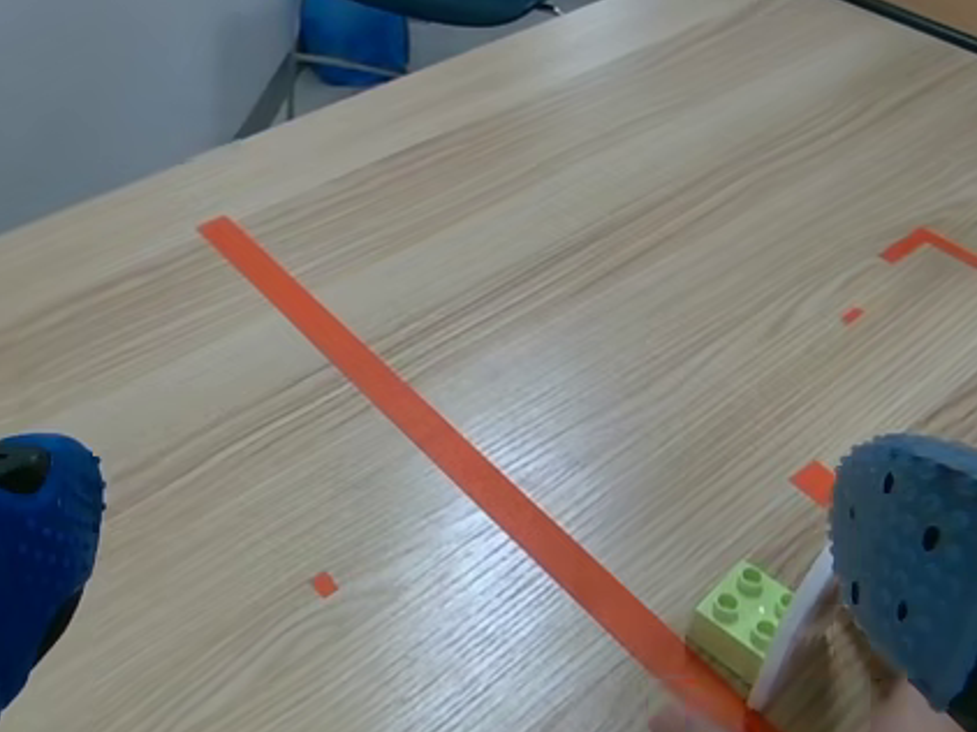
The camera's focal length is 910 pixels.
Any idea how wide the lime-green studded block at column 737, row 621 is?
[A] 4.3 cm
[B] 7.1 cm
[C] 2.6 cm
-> C
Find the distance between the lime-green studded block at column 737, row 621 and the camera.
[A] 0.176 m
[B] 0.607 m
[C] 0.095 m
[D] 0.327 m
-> D
